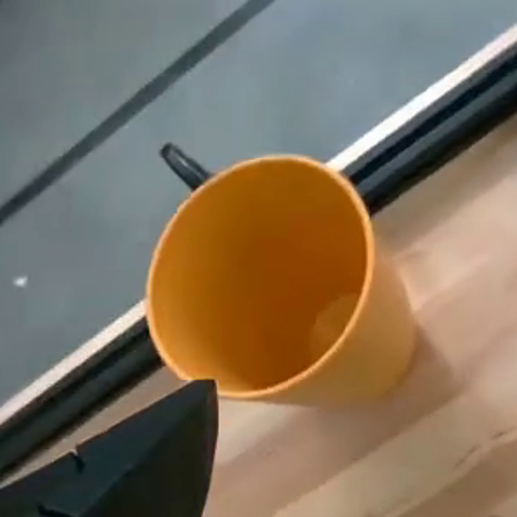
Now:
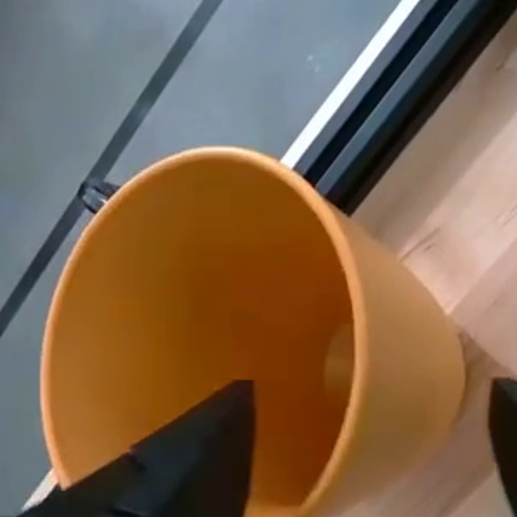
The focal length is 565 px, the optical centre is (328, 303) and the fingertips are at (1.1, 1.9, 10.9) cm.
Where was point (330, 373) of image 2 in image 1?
[317, 331]
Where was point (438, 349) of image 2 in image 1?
[400, 334]
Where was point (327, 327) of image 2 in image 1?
[325, 296]
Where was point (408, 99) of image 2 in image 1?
[422, 156]
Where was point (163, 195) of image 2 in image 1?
[258, 185]
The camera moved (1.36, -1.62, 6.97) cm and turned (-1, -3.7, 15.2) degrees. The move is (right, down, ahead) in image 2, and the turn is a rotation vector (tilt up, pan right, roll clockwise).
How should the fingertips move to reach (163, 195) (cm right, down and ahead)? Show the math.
In image 1: (258, 185)
Lens distortion: small
Corrected for the turn = (258, 185) rotated by (1, 3.7, -15.2) degrees = (265, 193)
Disparity in x = 265 - 163 = 102 px
Pixels from centre = 265 - 328 = -63 px
Depth = (focal length * move right - pixels from centre * move ahead) / disparity = (565 * 1.36 - (-63) * 6.97) / 102 = (768.4 - (-439.11)) / 102 = 1207.51 / 102 = 11.8 cm
Right of the camera = (x - centre x) * depth / focal length = (163 - 328) * 11.8 / 565 = -3.4 cm
Down from the camera = (y - centre y) * depth / focal length = (195 - 303) * 11.8 / 565 = -2.3 cm
Offset = (right, down, depth) - fingertips = (-3.4, -2.3, 11.8) - (1.1, 1.9, 10.9) = (-4.5, -4.2, 0.9) cm
Between the fingers? no
